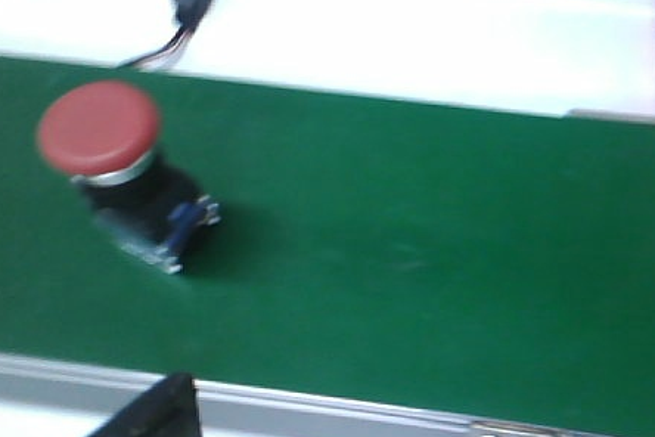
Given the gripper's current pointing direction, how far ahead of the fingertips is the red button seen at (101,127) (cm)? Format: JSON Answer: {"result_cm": 14.2}
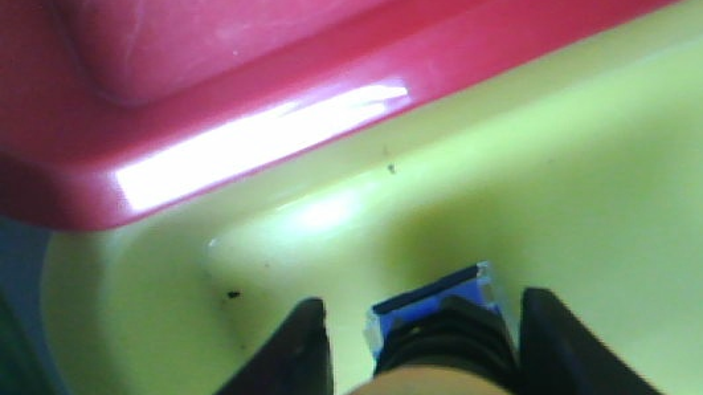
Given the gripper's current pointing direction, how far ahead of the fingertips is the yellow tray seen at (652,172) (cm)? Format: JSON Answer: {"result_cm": 5.1}
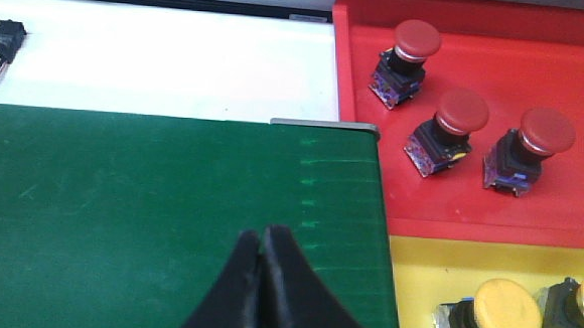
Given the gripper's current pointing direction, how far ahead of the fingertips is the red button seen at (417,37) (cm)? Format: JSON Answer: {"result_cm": 29.8}
